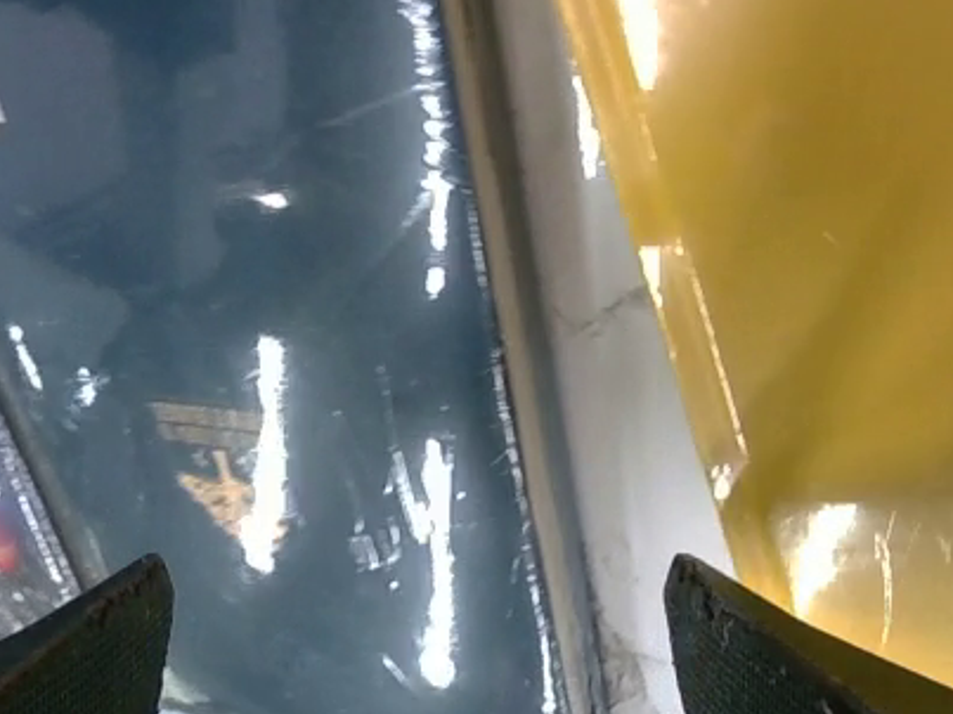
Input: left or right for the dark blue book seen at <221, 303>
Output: left
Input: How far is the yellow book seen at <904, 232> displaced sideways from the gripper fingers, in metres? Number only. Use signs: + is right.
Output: 0.060
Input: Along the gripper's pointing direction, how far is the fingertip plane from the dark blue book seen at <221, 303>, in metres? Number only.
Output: 0.055
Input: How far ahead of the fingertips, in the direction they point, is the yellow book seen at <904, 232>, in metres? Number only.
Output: 0.011
